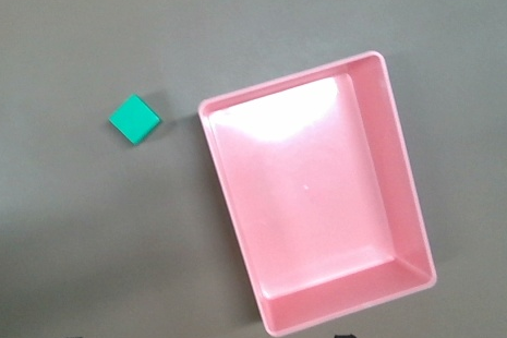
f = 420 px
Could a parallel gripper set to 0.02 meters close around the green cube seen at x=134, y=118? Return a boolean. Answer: false
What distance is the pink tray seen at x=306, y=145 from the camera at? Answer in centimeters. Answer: About 62.7 centimeters from the camera.
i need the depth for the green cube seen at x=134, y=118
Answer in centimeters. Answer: Roughly 55.7 centimeters.
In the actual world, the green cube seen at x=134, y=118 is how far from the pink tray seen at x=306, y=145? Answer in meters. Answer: It's about 0.251 meters.
